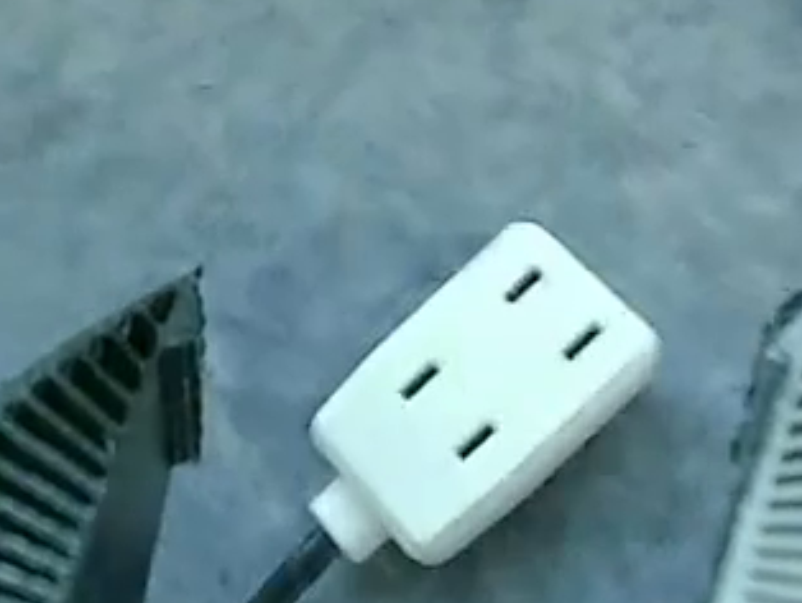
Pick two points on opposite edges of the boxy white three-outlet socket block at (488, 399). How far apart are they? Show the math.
True size: about 2.9 cm
Edges: (409, 315), (554, 470)
Apparent size = sqrt((554 - 409)^2 + (470 - 315)^2) = 212 px
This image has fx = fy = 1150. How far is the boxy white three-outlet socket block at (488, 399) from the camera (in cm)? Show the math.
Depth = focal length * true size / apparent size = 1150 * 2.9 / 212 = 15.7 cm
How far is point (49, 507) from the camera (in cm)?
9.7
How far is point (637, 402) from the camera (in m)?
0.173
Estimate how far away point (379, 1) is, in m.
0.207
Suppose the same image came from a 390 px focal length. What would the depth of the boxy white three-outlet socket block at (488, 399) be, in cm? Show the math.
Depth = focal length * true size / apparent size = 390 * 2.9 / 212 = 5.3 cm
